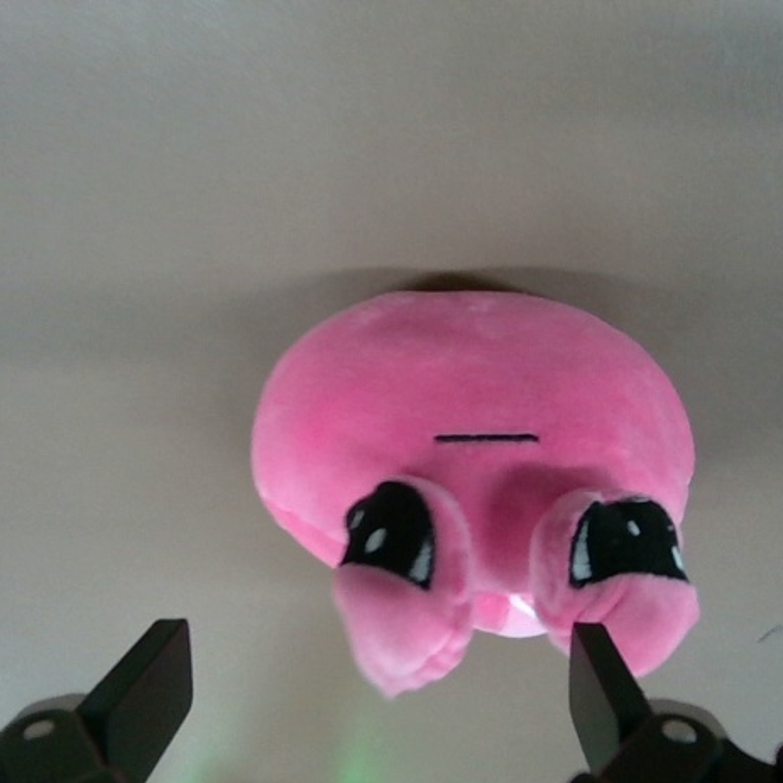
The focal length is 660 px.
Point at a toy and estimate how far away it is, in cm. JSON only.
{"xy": [477, 452], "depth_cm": 22.0}
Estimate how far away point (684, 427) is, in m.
0.272
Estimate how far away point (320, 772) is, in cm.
55.8
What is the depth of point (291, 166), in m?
0.304
